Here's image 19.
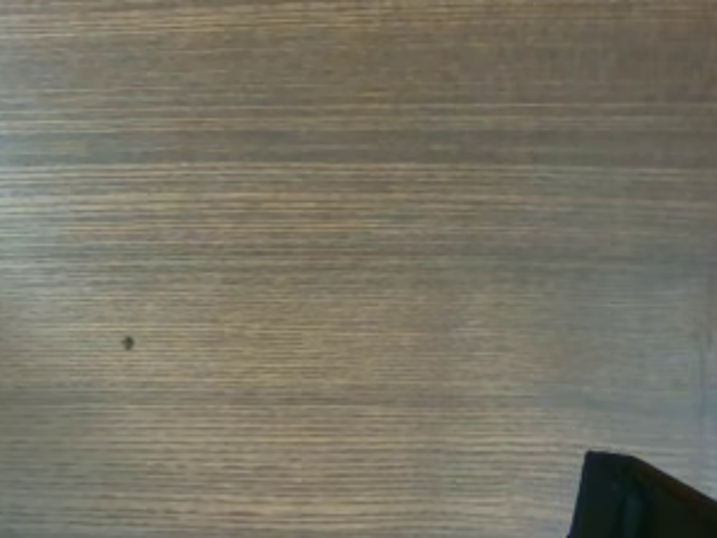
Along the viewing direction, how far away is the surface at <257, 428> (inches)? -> 12.9
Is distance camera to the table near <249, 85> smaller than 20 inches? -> yes
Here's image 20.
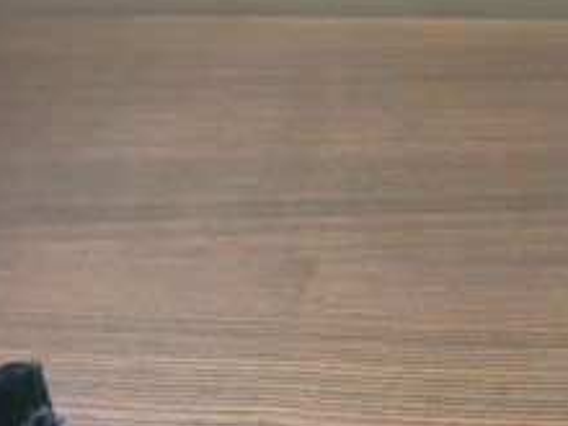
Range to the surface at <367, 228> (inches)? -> 16.2
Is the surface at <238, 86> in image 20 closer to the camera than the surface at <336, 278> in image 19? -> no
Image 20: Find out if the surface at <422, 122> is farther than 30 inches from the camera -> no
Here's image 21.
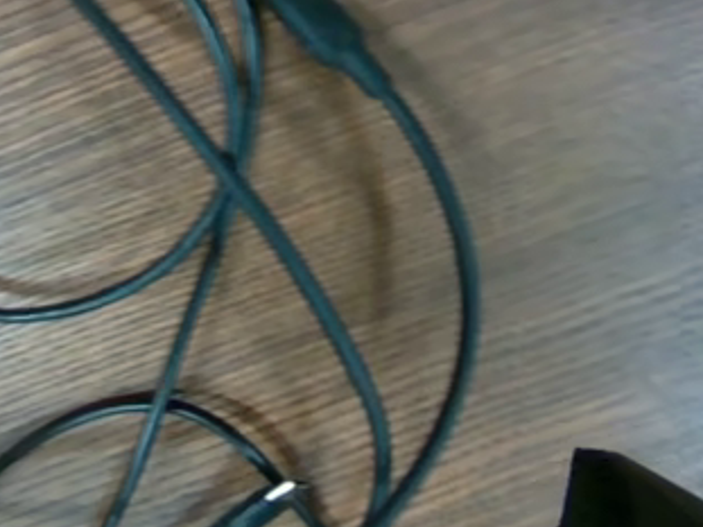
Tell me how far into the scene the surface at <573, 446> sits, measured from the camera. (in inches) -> 7.5
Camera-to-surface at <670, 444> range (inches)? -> 7.6
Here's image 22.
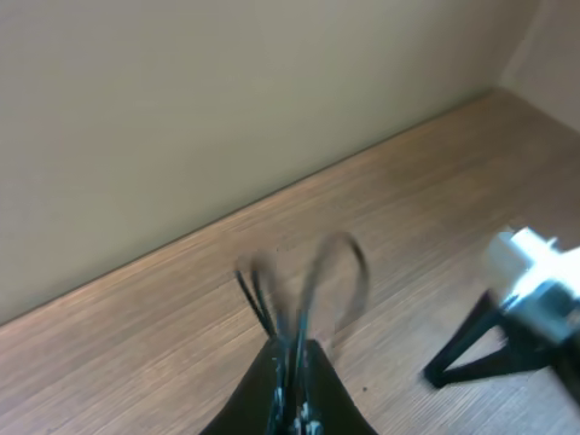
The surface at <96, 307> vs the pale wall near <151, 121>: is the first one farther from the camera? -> yes
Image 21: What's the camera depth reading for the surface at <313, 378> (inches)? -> 7.0
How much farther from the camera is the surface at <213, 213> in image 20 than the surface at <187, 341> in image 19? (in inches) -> 4.5
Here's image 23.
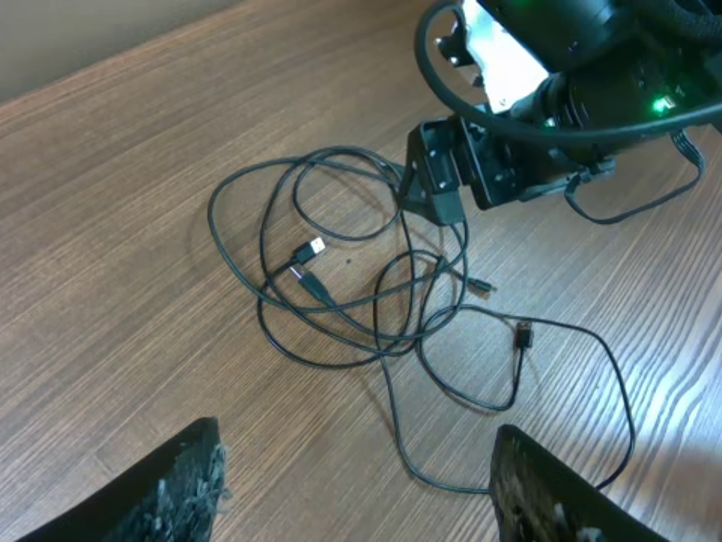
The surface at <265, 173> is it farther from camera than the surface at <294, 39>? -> no
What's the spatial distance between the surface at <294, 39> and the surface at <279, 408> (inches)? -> 15.7
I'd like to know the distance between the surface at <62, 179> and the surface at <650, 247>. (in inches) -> 23.9
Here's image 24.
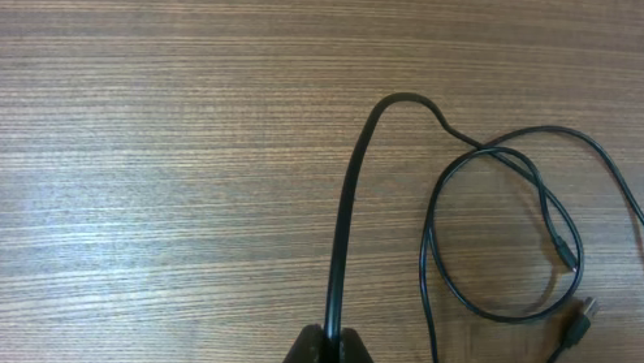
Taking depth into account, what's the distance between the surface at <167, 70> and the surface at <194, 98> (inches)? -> 0.9
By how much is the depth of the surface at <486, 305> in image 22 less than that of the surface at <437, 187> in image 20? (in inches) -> 7.3
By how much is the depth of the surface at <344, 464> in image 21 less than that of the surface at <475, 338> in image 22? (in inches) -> 2.6
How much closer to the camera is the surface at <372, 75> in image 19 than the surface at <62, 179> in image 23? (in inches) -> 2.9
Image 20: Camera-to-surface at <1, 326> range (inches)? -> 15.3
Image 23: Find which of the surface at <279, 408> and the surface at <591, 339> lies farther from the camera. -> surface at <591, 339>
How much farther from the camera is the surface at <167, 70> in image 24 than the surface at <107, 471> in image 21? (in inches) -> 3.5
